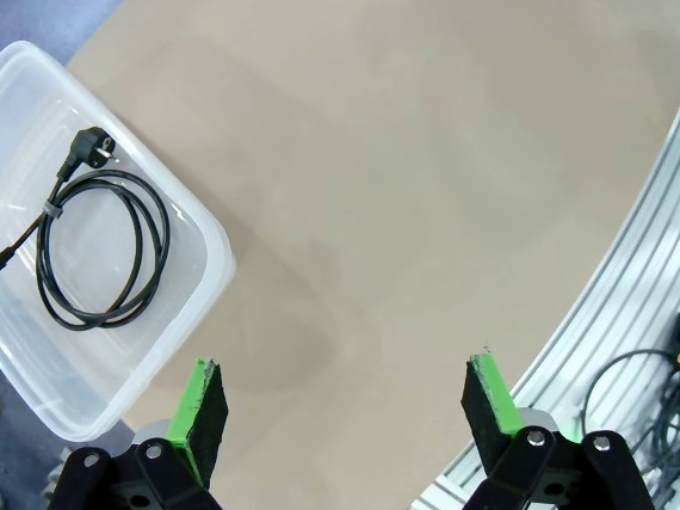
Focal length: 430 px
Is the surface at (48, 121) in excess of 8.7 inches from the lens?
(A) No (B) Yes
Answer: (B)
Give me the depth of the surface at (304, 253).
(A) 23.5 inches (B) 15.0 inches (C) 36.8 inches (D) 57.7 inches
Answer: (B)
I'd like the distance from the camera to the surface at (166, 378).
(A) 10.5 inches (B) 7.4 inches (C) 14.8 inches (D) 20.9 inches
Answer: (C)
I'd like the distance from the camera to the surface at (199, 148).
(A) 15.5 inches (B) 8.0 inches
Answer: (A)
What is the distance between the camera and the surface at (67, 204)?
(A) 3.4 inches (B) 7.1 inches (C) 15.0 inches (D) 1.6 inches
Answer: (C)
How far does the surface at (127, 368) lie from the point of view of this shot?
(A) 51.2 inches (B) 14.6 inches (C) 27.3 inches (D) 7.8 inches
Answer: (B)
